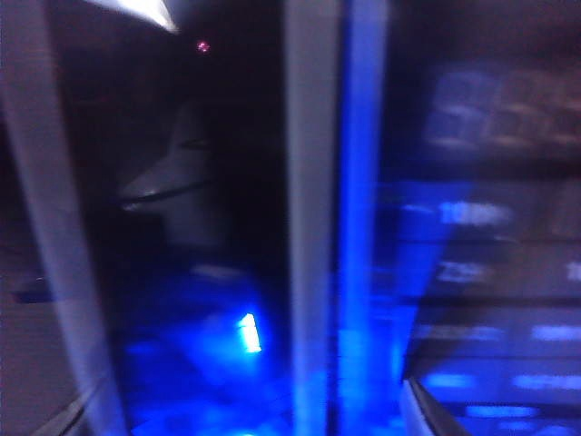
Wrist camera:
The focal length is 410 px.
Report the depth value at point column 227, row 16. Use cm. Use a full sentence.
Measured from the camera, point column 227, row 16 is 8.0 cm away.
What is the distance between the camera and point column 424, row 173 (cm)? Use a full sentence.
Along the camera's viewing axis, point column 424, row 173 is 9.0 cm out.
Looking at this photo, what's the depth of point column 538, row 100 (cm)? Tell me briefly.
Point column 538, row 100 sits 8.3 cm from the camera.
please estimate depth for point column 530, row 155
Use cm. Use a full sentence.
The image puts point column 530, row 155 at a depth of 8.7 cm.
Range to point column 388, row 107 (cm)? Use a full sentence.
Point column 388, row 107 appears at a camera distance of 8.6 cm.
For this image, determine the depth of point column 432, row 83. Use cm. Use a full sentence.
Point column 432, row 83 appears at a camera distance of 8.3 cm.
